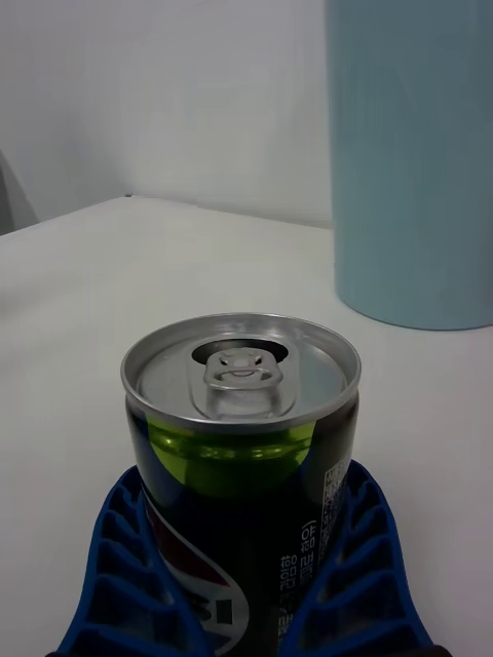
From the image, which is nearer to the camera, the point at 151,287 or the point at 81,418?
the point at 81,418

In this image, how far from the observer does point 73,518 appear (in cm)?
19.2

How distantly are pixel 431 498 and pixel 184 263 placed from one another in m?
0.340

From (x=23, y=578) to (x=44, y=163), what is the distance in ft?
3.506

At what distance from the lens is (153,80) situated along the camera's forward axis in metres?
0.584

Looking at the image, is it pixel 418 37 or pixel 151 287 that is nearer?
pixel 418 37

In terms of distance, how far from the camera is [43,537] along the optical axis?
0.608 feet

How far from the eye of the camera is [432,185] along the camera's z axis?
8.96 inches

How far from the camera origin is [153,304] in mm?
370

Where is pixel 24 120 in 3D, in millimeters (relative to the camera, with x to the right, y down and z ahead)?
(-533, -516, 974)

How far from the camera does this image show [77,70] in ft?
2.341

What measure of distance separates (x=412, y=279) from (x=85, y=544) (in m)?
0.239

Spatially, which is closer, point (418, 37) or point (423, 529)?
point (423, 529)

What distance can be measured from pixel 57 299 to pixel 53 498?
0.846ft

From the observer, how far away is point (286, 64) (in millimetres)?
426

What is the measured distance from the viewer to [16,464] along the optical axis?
22.6cm

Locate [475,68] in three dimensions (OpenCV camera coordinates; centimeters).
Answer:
(11.2, -12.7, 19.2)

